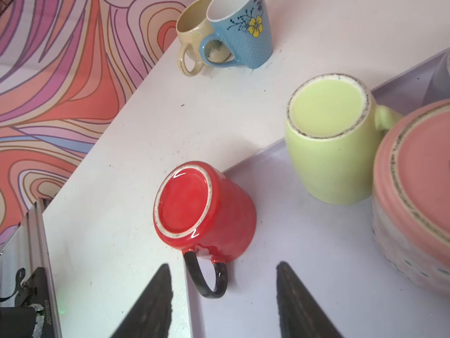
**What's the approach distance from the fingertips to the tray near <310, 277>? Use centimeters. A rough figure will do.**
About 7 cm

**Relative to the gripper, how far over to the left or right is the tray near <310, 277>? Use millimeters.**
88 mm right

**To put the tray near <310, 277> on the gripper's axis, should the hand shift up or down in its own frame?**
Down

